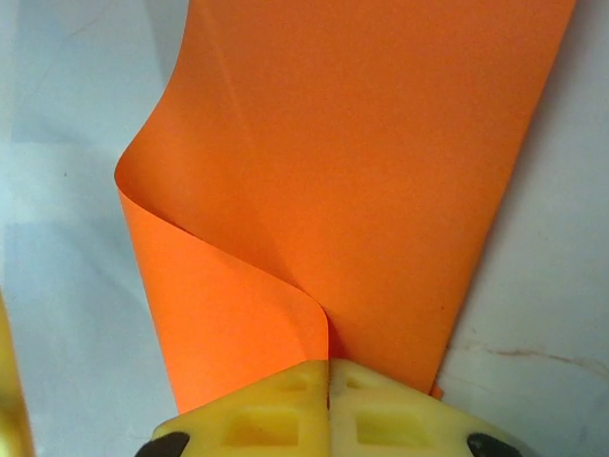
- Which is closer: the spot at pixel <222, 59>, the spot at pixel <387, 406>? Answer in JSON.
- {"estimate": "spot at pixel <387, 406>"}
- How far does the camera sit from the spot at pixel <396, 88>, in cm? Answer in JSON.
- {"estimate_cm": 8.1}
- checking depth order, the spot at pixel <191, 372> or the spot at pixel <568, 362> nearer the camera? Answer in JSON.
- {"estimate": "spot at pixel <568, 362>"}
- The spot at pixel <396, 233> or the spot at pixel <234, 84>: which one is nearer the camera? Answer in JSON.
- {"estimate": "spot at pixel <396, 233>"}
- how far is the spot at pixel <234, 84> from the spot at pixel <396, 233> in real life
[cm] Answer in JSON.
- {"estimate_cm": 5.7}
